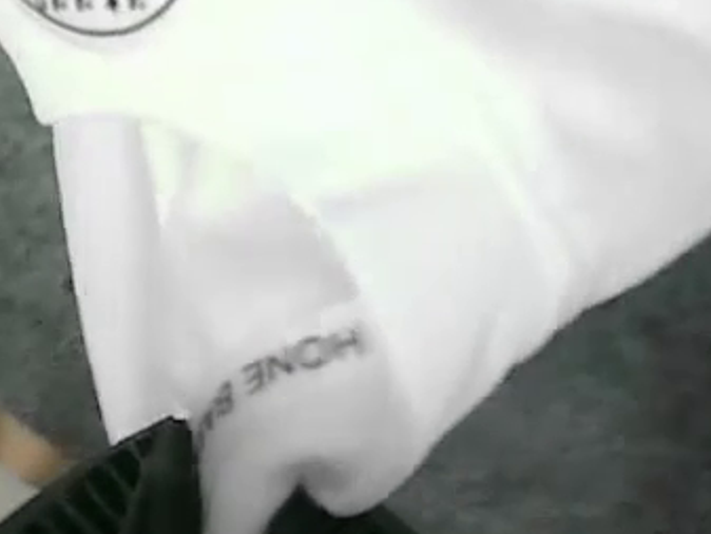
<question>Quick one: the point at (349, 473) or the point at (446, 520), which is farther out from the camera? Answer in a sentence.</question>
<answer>My answer is the point at (446, 520).</answer>
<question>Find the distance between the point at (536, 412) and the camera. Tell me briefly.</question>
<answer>20.6cm or so.</answer>
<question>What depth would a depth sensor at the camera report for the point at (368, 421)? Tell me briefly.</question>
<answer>Looks like 11.9cm.</answer>
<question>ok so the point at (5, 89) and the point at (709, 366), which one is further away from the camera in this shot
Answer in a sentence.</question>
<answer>The point at (709, 366), it's more distant.</answer>
